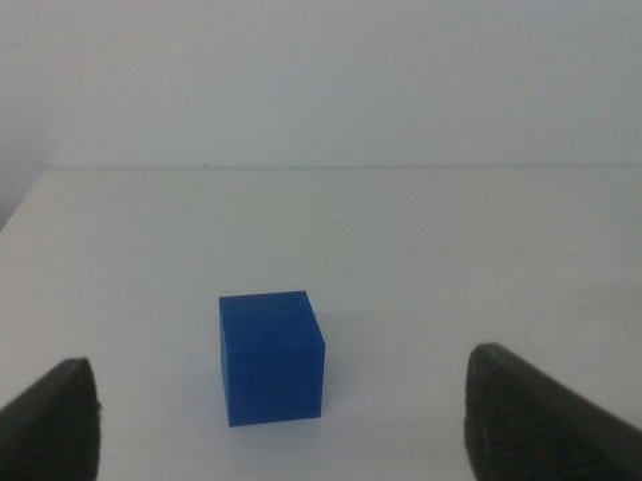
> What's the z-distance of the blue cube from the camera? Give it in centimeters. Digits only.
30.6
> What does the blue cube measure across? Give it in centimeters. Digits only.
5.3
